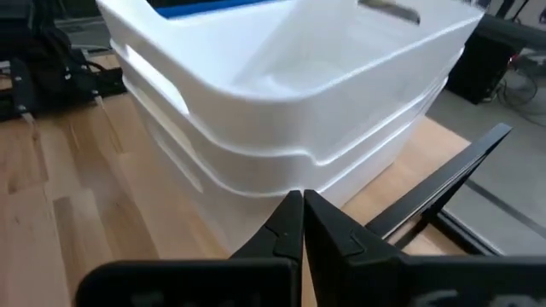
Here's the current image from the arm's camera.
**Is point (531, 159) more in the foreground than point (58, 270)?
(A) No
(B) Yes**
(A)

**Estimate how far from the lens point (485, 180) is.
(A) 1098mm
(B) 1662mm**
(B)

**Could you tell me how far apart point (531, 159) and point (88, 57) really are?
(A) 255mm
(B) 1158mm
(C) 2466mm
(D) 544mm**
(C)

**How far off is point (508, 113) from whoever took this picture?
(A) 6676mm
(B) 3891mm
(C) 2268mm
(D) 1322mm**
(C)

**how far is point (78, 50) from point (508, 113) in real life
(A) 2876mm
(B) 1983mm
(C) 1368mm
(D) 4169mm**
(A)

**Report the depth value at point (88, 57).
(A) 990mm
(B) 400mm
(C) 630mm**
(C)

